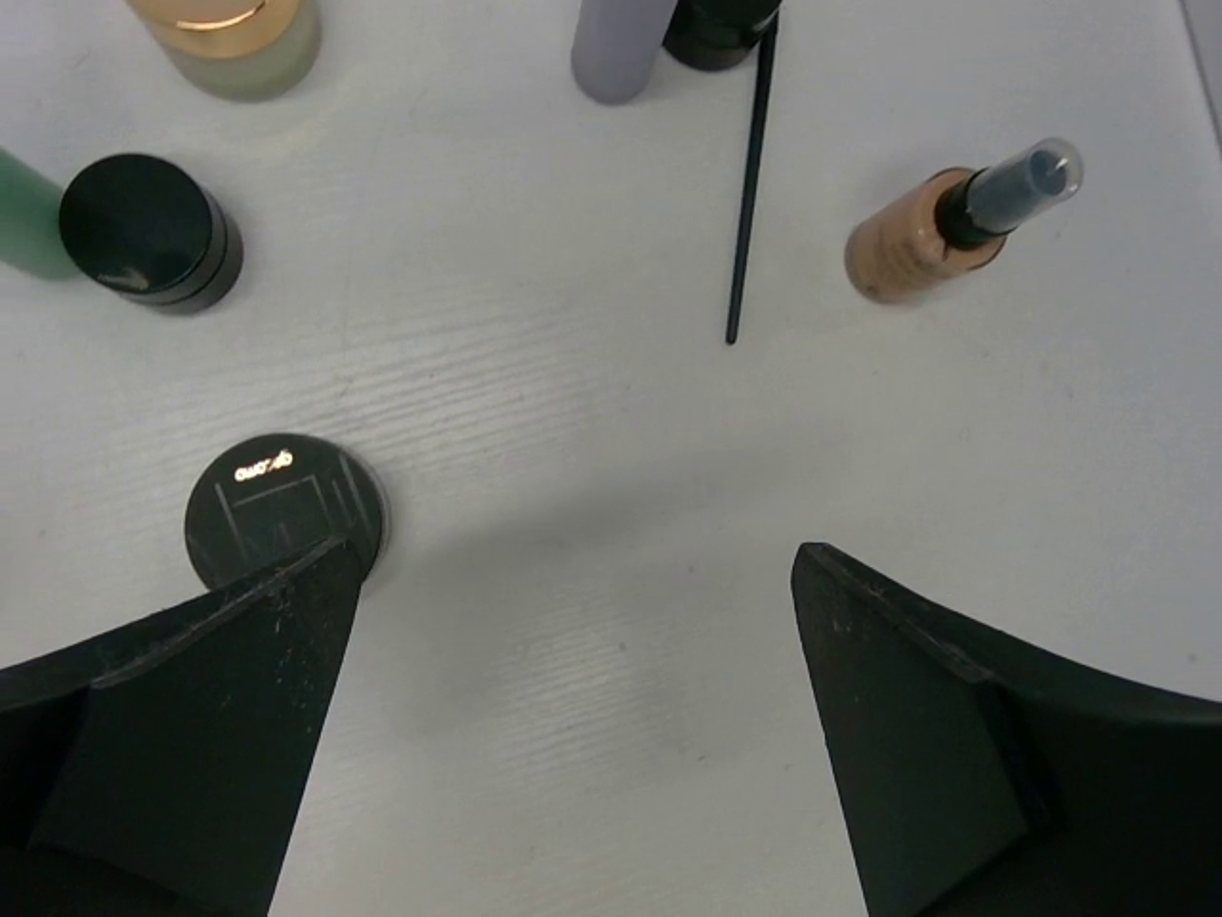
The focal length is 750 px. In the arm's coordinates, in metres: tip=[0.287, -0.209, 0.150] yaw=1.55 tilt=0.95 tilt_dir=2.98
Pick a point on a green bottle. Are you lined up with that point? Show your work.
Green bottle: pixel (31, 247)
Spot straight below the gripper: (522, 535)
Offset right in the image ≈ -0.155 m
Offset up in the image ≈ 0.089 m
Image right, in the arm's axes = (cos(yaw), sin(yaw)) = (cos(1.55), sin(1.55)) = (0.021, 1.000)
Image up, in the arm's axes = (-sin(yaw), cos(yaw)) = (-1.000, 0.021)
Move = offset right * image right + offset up * image up = -0.155 * (0.021, 1.000) + 0.089 * (-1.000, 0.021) = (-0.092, -0.153) m
Goal = tip + move = (0.287, -0.209) + (-0.092, -0.153) = (0.195, -0.362) m
Distance to move = sqrt((-0.092)^2 + (-0.153)^2) = 0.179 m
Lined up (within 0.02 m)? 0.179 >= 0.02, so no
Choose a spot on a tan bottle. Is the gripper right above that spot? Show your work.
Tan bottle: pixel (944, 230)
Spot straight below the gripper: (522, 535)
Offset right in the image ≈ 0.134 m
Offset up in the image ≈ 0.103 m
Image right, in the arm's axes = (cos(yaw), sin(yaw)) = (cos(1.55), sin(1.55)) = (0.021, 1.000)
Image up, in the arm's axes = (-sin(yaw), cos(yaw)) = (-1.000, 0.021)
Move = offset right * image right + offset up * image up = 0.134 * (0.021, 1.000) + 0.103 * (-1.000, 0.021) = (-0.100, 0.136) m
Goal = tip + move = (0.287, -0.209) + (-0.100, 0.136) = (0.187, -0.073) m
Distance to move = sqrt((-0.100)^2 + 0.136^2) = 0.169 m
Lined up (within 0.02 m)? 0.169 >= 0.02, so no
